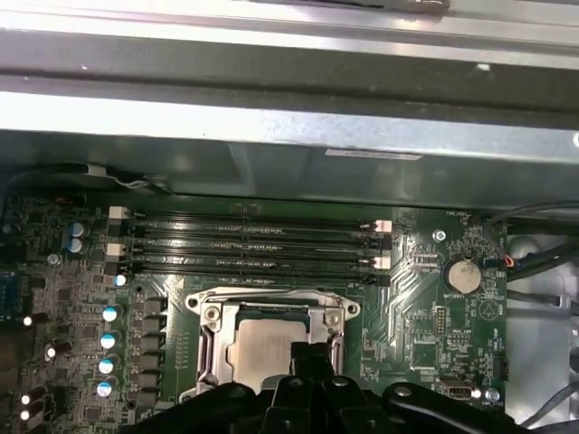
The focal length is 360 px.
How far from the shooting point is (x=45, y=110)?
2.58 inches

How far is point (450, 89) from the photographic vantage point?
69 mm

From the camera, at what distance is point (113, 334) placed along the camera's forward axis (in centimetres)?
20.1

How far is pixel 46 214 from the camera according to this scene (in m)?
0.210

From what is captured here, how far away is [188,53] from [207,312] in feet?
0.532

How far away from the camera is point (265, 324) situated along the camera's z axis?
0.203 m

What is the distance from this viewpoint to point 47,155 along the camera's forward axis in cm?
14.7

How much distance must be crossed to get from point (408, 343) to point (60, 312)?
205mm

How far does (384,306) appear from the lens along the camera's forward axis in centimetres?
21.5

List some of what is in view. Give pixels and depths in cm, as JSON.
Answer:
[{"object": "coin battery", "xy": [463, 274], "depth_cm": 21.2}]

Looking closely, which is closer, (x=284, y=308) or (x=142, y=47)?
(x=142, y=47)

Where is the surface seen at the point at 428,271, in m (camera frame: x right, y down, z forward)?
(0.086, 0.031, 0.217)

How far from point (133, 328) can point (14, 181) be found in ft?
0.327

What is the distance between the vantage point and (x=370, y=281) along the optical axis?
0.659 feet

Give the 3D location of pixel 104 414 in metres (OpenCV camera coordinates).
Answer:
(-0.105, 0.111, 0.203)

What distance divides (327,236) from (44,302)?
16.9 cm

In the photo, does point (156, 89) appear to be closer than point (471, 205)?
Yes

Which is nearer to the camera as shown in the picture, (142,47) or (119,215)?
(142,47)
